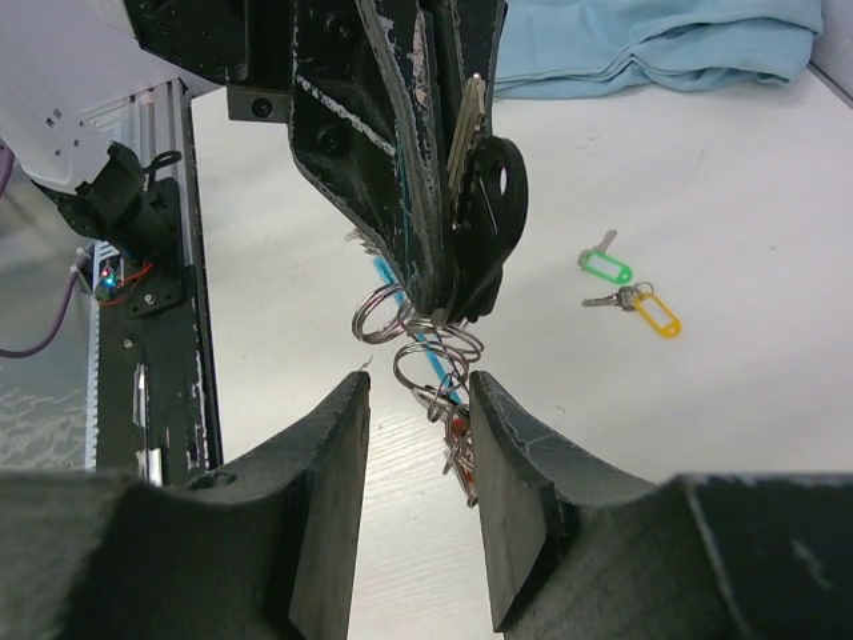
### Is the green tag located at 600,263 inside 20 cm of the manipulator's finger tips? Write 1 for yes and 0 for no.
0

### Is the yellow-tagged key located at 649,306 inside 50 cm of the manipulator's finger tips? Write 1 for yes and 0 for no.
1

